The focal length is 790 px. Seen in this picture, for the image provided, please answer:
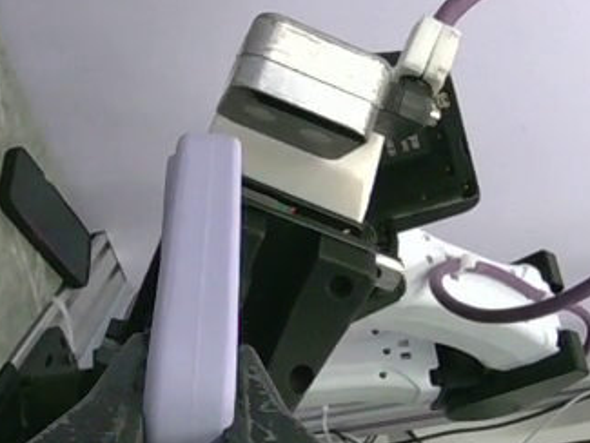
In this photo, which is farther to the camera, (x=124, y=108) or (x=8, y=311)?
(x=124, y=108)

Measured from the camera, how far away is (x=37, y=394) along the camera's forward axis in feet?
2.071

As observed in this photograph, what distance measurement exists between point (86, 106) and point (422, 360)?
0.450 meters

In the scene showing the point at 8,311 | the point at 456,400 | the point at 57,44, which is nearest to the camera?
the point at 456,400

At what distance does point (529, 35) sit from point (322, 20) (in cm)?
20.4

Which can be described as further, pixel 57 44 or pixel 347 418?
pixel 347 418

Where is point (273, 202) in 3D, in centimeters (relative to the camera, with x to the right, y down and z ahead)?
(-0.8, -0.6, 26.0)

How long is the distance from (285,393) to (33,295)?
1.649 feet

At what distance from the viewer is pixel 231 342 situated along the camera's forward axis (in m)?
0.110

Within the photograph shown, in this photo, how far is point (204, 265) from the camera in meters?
0.121

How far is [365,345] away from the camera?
58.5 centimetres

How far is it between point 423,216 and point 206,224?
0.228 m

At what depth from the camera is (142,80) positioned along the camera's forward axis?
0.806 m

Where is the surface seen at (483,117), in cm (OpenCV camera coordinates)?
(19.4, -10.7, 83.7)

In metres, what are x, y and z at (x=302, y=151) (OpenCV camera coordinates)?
(0.002, -0.023, 0.263)

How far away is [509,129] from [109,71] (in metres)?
0.419

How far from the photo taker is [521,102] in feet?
2.717

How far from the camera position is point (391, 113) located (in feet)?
0.758

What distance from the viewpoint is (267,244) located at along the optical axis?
0.258m

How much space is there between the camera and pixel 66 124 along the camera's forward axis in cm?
82.3

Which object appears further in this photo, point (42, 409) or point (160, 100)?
point (160, 100)

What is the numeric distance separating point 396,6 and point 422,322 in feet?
1.304

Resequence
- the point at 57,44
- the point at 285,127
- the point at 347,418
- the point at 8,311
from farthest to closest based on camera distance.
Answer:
the point at 347,418 → the point at 57,44 → the point at 8,311 → the point at 285,127
